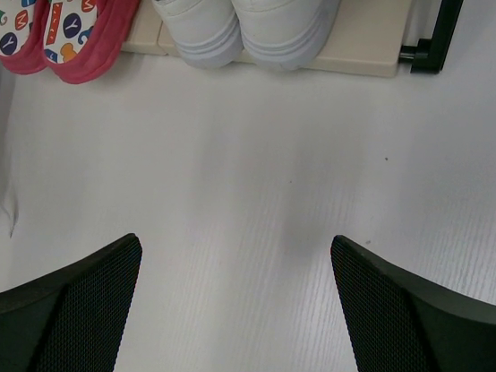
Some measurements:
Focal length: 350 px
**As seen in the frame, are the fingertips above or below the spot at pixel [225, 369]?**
Above.

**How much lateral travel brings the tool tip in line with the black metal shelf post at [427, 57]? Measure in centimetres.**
right by 14.2

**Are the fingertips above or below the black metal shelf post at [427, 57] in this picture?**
Below.

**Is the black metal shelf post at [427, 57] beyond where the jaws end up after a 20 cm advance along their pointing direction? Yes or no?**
No.

